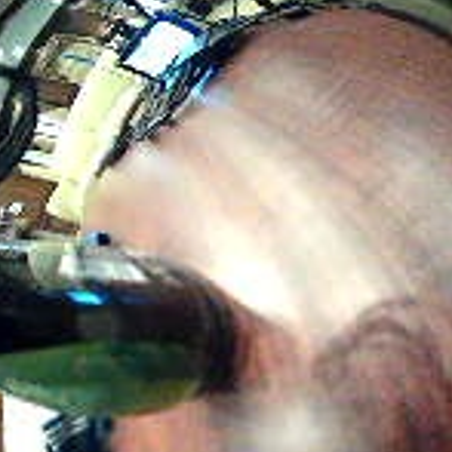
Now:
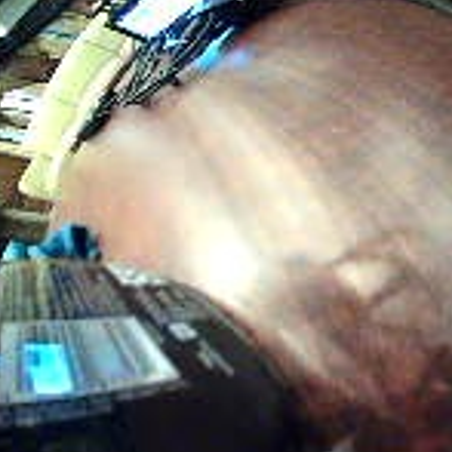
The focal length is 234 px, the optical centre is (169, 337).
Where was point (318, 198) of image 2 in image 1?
[235, 200]
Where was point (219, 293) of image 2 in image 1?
[188, 265]
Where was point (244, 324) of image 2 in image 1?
[199, 279]
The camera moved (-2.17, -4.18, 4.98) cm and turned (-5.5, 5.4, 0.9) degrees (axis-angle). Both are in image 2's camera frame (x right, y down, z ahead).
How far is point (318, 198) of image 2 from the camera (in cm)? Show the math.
In image 1: (235, 200)
Lens distortion: too large to triangulate
Depth ≈ 5.7 cm
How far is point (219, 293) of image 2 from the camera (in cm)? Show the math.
In image 1: (188, 265)
Lens distortion: small
With the camera's turn undone = (188, 265) rotated by (5.5, -5.4, -0.9) degrees = (165, 240)
Parallax in x = 165 - 219 = -54 px
Pixels from centre = 165 - 169 = -4 px
Depth = (focal length · move right - pixels from centre · move ahead) / parallax = (234 · (-2.17) - (-4) · 4.98) / (-54) = (-507.78 - (-19.92)) / (-54) = -487.86 / (-54) = 9.0 cm
